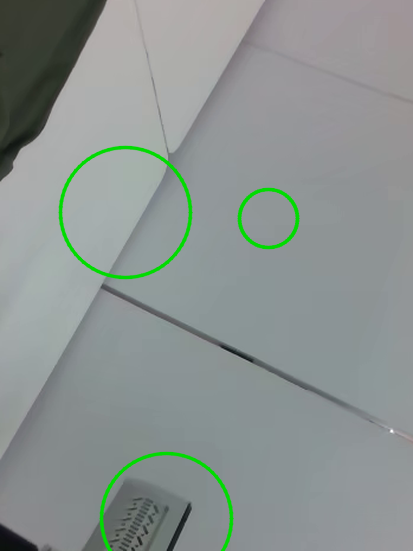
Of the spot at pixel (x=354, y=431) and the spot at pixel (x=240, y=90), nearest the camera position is the spot at pixel (x=354, y=431).
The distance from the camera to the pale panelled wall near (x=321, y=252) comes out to 0.873 m.
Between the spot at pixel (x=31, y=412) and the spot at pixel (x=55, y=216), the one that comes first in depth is the spot at pixel (x=55, y=216).
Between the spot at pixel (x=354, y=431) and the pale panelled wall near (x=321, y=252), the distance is 0.211 m.
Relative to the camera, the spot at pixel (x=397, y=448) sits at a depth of 0.796 m.
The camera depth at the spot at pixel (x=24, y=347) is 0.728 m.
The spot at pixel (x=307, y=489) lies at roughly 0.791 m from the camera.
